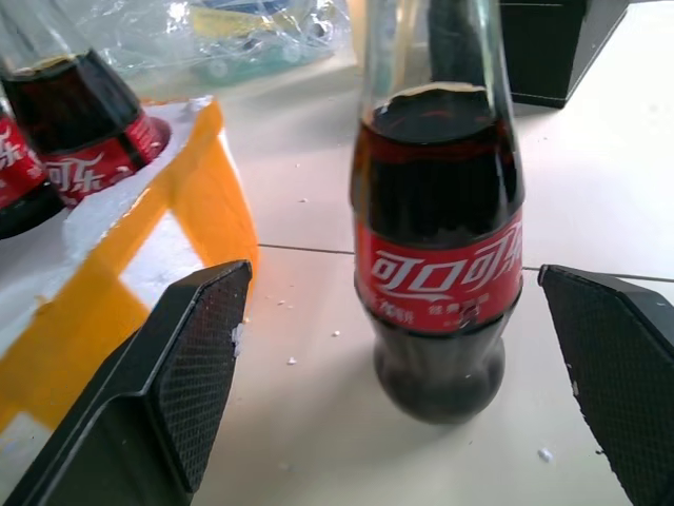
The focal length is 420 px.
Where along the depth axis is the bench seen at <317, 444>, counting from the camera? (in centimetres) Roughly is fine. 17
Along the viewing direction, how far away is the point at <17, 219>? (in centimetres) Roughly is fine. 19
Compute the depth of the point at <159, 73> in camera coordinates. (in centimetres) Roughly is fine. 43
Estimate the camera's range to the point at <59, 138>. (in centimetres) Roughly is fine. 16
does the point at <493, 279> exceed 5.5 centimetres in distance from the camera yes
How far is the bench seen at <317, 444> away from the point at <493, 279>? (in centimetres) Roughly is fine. 11
